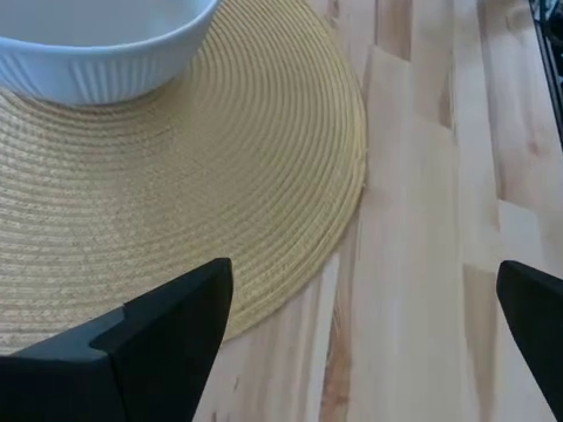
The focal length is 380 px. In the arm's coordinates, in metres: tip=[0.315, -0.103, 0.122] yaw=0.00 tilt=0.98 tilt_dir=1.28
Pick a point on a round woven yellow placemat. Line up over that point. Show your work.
Round woven yellow placemat: pixel (117, 192)
Going straight down, the gripper lands at: (269, 361)
Gap right in the picture ~ -0.094 m
Gap up in the picture ~ 0.078 m
Picture right, in the arm's axes = (cos(yaw), sin(yaw)) = (cos(0.00), sin(0.00)) = (1.000, 0.000)
Picture up, in the arm's axes = (-sin(yaw), cos(yaw)) = (0.000, 1.000)
Move = gap right * picture right + gap up * picture up = -0.094 * (1.000, 0.000) + 0.078 * (0.000, 1.000) = (-0.094, 0.078) m
New position = tip + move = (0.315, -0.103) + (-0.094, 0.078) = (0.221, -0.025) m
Distance to move = sqrt((-0.094)**2 + 0.078**2) = 0.122 m
Already lined up (within 0.02 m)? 0.122 >= 0.02, so no
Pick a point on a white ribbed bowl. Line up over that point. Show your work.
White ribbed bowl: pixel (75, 52)
Going straight down, the gripper lands at: (269, 361)
Gap right in the picture ~ -0.113 m
Gap up in the picture ~ 0.098 m
Picture right, in the arm's axes = (cos(yaw), sin(yaw)) = (cos(0.00), sin(0.00)) = (1.000, 0.000)
Picture up, in the arm's axes = (-sin(yaw), cos(yaw)) = (0.000, 1.000)
Move = gap right * picture right + gap up * picture up = -0.113 * (1.000, 0.000) + 0.098 * (0.000, 1.000) = (-0.113, 0.098) m
New position = tip + move = (0.315, -0.103) + (-0.113, 0.098) = (0.202, -0.005) m
Distance to move = sqrt((-0.113)**2 + 0.098**2) = 0.150 m
Already lined up (within 0.02 m)? 0.150 >= 0.02, so no
